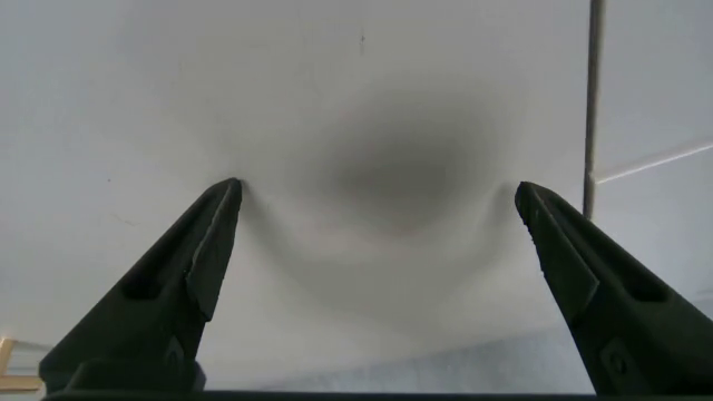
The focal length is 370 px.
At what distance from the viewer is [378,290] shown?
0.224 metres

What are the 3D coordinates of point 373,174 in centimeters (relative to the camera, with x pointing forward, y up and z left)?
(16.0, 1.1, -0.9)

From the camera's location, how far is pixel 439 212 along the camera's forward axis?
0.586 ft

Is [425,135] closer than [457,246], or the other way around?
[425,135]

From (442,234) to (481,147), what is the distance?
5.6cm

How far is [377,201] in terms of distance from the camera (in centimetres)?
17.1

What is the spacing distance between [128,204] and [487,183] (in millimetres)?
160

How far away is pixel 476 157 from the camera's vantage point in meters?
0.156

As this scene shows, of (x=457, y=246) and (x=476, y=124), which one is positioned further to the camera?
(x=457, y=246)

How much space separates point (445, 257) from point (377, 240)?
1.63 inches

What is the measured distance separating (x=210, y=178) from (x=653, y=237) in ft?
0.768

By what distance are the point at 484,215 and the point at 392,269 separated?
5.9 cm

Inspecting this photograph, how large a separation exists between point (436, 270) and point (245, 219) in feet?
0.357

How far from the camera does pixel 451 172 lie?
162 millimetres

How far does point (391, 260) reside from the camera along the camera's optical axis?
0.201m

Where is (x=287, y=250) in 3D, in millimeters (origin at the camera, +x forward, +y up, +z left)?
(188, -27, 34)

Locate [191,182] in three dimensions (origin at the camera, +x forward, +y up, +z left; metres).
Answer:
(0.155, 0.007, 0.070)

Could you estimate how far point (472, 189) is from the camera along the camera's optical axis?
169 millimetres

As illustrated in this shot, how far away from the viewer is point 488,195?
0.172m

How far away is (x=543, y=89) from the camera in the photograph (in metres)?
0.129
